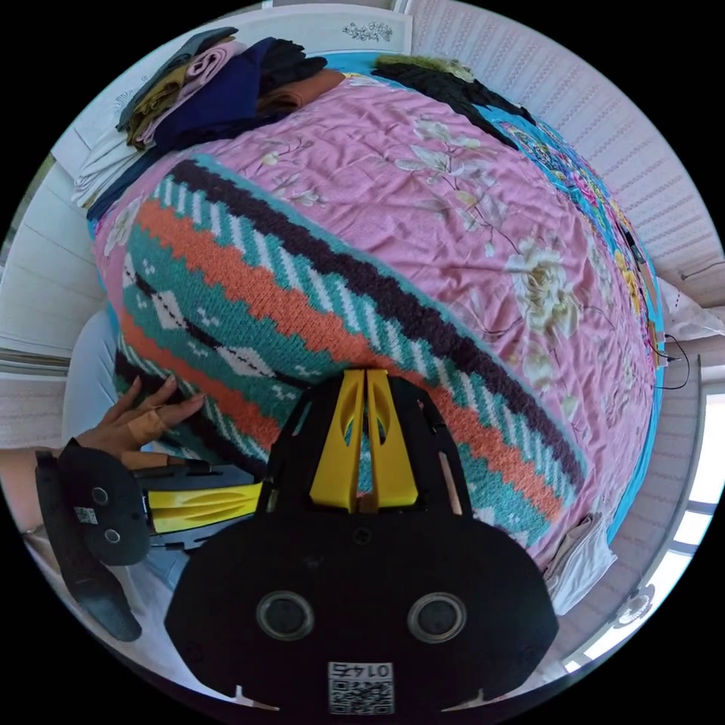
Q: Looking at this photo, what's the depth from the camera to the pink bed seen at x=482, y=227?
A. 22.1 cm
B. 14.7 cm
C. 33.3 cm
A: A
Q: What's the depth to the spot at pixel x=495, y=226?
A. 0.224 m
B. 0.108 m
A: A
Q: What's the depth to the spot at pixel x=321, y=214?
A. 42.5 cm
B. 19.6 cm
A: B
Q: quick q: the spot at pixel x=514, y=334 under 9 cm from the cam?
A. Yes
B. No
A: B
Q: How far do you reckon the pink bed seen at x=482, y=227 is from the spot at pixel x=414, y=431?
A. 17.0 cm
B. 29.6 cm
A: B
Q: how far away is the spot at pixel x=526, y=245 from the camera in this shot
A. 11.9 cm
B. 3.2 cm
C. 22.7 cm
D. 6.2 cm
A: C
